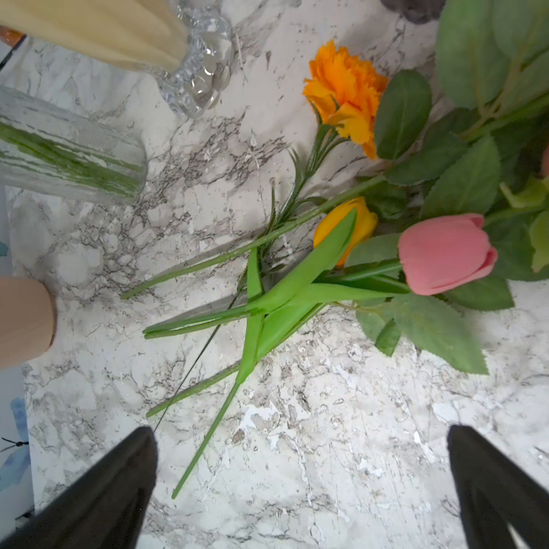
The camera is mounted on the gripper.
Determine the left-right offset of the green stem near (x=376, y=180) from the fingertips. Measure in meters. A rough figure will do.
0.05 m to the right

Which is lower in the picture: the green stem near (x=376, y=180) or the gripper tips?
the gripper tips

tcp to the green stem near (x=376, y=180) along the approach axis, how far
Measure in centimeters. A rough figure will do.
13 cm

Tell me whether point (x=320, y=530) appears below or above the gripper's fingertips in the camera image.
below

